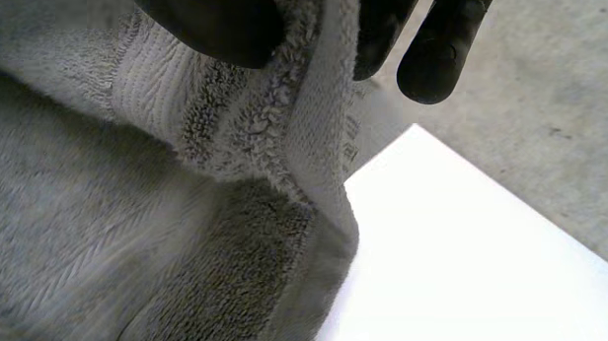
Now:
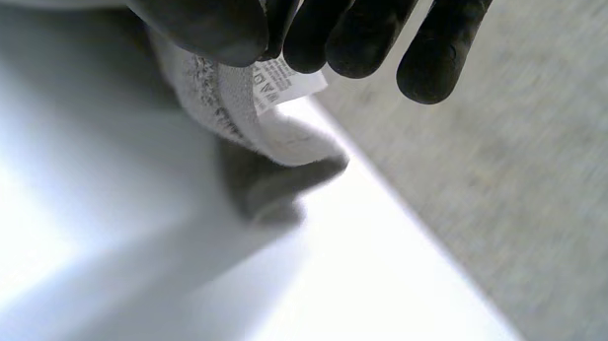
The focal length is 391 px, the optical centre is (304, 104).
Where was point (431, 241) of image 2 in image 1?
[520, 204]
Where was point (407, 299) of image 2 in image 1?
[520, 265]
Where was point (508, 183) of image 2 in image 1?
[593, 127]
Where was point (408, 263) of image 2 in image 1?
[507, 229]
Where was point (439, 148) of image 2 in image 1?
[508, 105]
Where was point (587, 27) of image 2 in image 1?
out of view
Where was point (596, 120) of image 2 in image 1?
out of view
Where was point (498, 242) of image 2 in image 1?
[595, 191]
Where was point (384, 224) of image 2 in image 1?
[470, 193]
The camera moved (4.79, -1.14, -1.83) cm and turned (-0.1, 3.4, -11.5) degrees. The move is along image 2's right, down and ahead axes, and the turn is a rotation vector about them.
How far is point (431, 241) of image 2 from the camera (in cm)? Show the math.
In image 1: (520, 204)
Lens distortion: small
With the camera's turn undone = (520, 204) rotated by (0.1, -3.4, 11.5) degrees = (468, 238)
Parallax in x = 468 − 431 = 37 px
Pixels from centre = 468 − 304 = 164 px
Depth = (focal length × move right − pixels from centre × move ahead) / parallax = (391 × 4.79 − 164 × (-1.83)) / 37 = (1872.89 − (-300.12)) / 37 = 2173.01 / 37 = 58.7 cm
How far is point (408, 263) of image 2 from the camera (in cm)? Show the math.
In image 1: (507, 229)
Lens distortion: small
With the camera's turn undone = (507, 229) rotated by (0.1, -3.4, 11.5) degrees = (451, 260)
Parallax in x = 451 − 408 = 43 px
Pixels from centre = 451 − 304 = 147 px
Depth = (focal length × move right − pixels from centre × move ahead) / parallax = (391 × 4.79 − 147 × (-1.83)) / 43 = (1872.89 − (-269.01)) / 43 = 2141.9 / 43 = 49.8 cm
